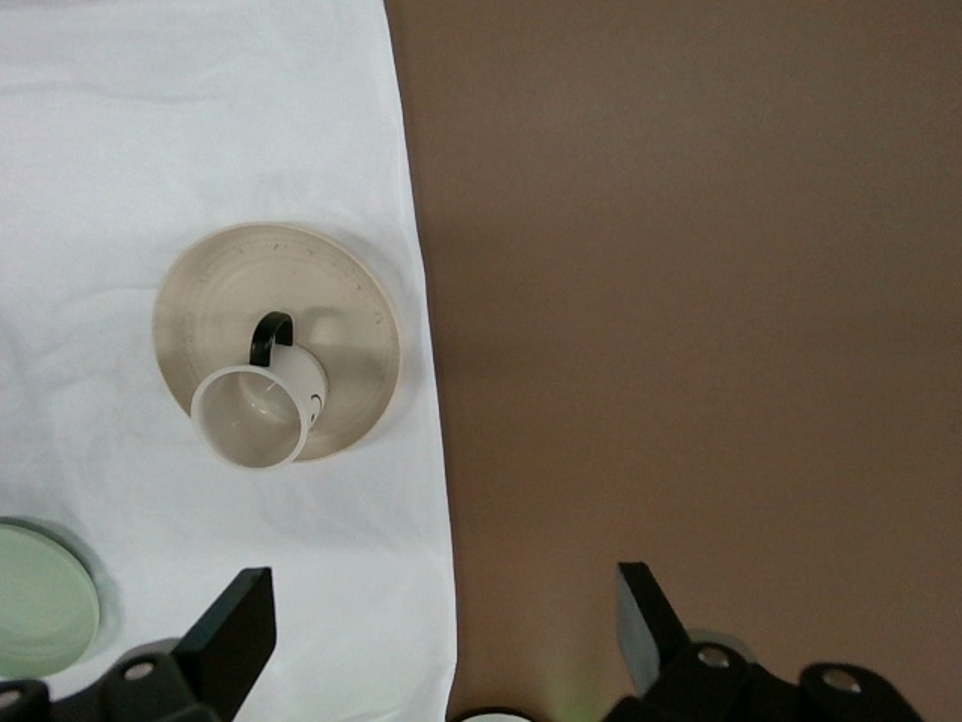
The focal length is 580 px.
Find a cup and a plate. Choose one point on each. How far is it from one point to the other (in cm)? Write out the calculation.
Cup: pixel (256, 409), depth ≈ 55.6 cm
Plate: pixel (245, 271), depth ≈ 52.5 cm
Difference across the image ≈ 12.8 cm
Depth difference = 55.6 − 52.5 = 3.1 cm
Straight-line distance = √(difference across the image² + depth difference²) = √(12.8² + 3.1²) = 13.2 cm
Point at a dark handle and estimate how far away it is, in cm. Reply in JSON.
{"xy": [275, 330], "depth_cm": 48.1}
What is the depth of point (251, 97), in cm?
48.3
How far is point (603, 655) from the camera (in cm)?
65.4
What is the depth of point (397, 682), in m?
0.670
